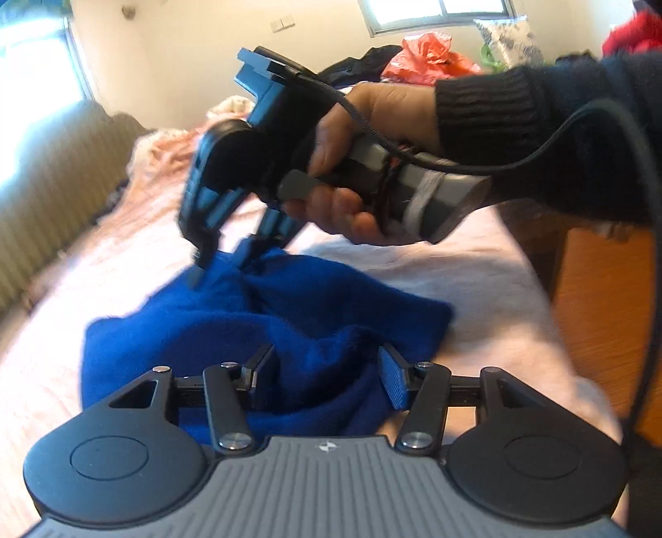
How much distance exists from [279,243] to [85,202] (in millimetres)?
1769

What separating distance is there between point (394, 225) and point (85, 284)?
60.4 cm

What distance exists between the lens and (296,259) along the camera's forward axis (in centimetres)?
24.3

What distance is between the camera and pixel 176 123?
215.3cm

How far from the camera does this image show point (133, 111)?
5.700 feet

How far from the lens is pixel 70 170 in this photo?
4.034 feet

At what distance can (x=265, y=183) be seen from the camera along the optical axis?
0.19 meters

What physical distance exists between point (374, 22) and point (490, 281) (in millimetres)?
2263

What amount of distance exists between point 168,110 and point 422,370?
2786 millimetres

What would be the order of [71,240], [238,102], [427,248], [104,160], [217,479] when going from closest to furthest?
1. [217,479]
2. [427,248]
3. [238,102]
4. [71,240]
5. [104,160]

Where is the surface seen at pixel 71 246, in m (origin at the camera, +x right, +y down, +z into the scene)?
(-1.324, -0.151, 1.204)

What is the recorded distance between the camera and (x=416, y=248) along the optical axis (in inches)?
9.67

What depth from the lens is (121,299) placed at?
361 millimetres

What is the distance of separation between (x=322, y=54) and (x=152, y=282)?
2133mm

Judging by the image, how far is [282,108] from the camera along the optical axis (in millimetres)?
155

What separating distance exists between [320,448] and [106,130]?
7.339ft

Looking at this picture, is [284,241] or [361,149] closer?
[361,149]

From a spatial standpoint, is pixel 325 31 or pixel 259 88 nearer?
pixel 259 88

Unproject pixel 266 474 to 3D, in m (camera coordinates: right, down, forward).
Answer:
(-0.011, 0.038, 0.050)

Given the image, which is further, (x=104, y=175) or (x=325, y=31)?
(x=325, y=31)

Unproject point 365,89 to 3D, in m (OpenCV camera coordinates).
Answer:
(0.022, -0.103, 0.149)

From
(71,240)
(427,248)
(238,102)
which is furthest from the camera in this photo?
(71,240)

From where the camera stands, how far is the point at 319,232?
31.2 cm
